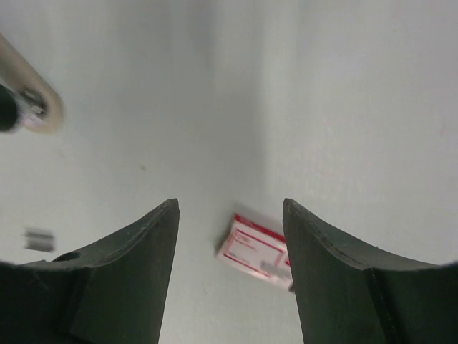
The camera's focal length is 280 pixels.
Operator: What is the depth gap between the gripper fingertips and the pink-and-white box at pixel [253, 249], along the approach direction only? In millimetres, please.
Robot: 17
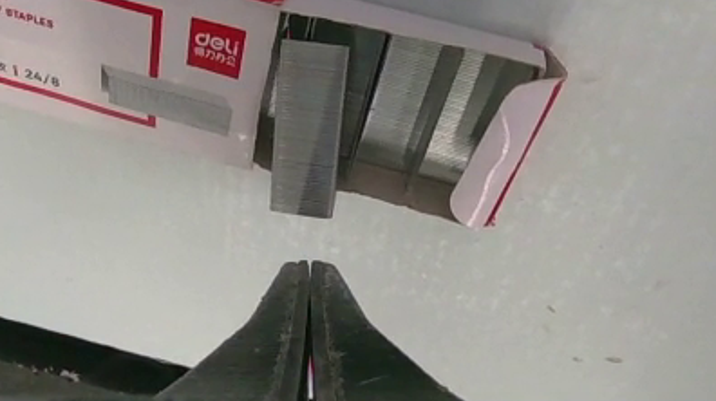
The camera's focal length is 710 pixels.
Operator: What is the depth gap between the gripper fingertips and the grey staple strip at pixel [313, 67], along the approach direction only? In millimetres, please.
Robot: 19
